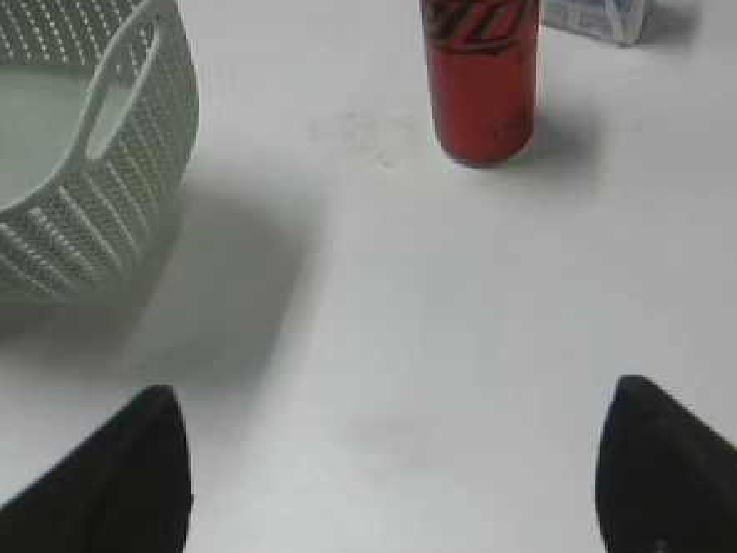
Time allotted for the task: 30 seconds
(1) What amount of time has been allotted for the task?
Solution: 30 seconds
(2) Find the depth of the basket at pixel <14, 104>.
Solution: The depth is 44.3 cm.
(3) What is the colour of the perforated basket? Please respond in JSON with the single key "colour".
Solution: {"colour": "pale green"}
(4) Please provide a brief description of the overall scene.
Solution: The photo shows a white surface with a perforated basket at the upper left and a cylindrical drink can near the top. Part of a small box is visible behind the can, cut off by the upper edge. Two dark, blurred gripper fingers extend into view from the lower corners.
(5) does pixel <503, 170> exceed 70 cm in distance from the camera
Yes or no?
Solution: no
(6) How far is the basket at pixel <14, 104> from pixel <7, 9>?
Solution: Roughly 4.9 cm.
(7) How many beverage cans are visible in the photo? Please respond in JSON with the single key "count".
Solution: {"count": 1}
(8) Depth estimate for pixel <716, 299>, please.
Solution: Roughly 38.9 cm from the viewpoint.
